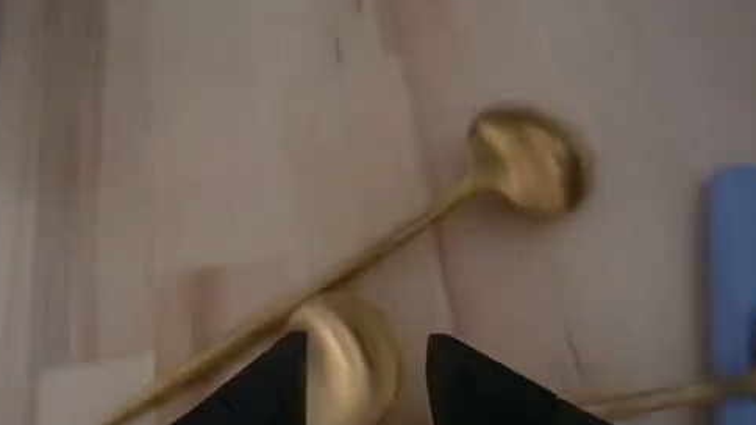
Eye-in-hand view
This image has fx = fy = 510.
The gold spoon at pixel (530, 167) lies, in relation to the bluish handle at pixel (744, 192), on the left side of it in the image.
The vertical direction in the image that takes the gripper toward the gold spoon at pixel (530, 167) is up.
